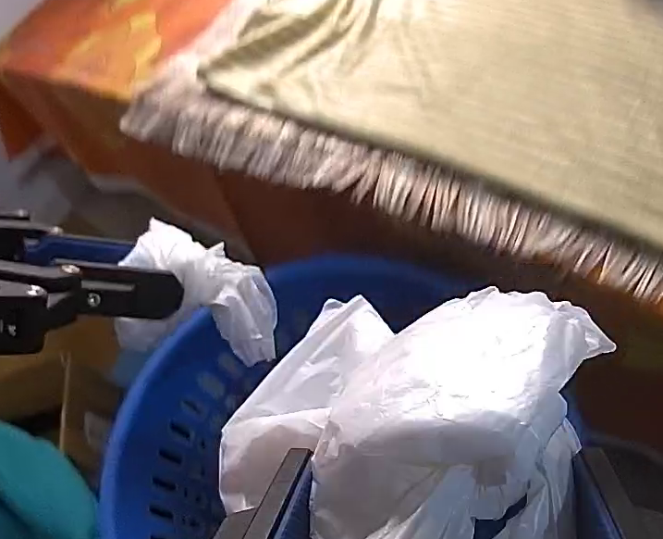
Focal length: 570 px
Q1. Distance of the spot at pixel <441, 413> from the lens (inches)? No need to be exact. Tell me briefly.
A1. About 4 inches.

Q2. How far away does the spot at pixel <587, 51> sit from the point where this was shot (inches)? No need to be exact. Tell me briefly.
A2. The depth is 11 inches.

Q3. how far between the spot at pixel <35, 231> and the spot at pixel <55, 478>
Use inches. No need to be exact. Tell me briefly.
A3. Just about 11 inches.

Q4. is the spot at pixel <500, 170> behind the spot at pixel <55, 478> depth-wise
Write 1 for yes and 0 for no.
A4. 0

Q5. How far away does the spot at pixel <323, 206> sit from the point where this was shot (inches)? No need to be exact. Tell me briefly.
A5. 12 inches, roughly.

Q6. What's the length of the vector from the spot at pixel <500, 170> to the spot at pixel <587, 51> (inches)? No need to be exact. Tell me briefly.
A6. Straight line: 4 inches.

